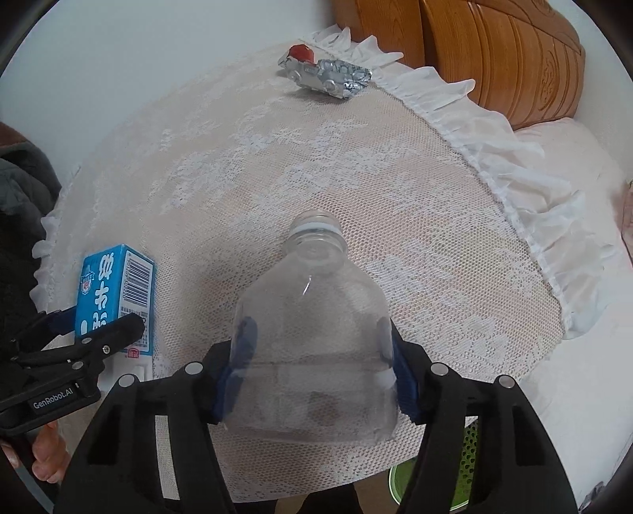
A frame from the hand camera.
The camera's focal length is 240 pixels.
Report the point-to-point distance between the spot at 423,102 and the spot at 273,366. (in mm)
About 261 mm.
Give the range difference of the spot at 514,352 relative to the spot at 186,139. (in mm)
Roughly -136 mm.
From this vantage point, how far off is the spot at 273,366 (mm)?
Close to 77 mm.
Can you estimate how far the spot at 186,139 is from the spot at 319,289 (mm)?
That's roughly 271 mm.
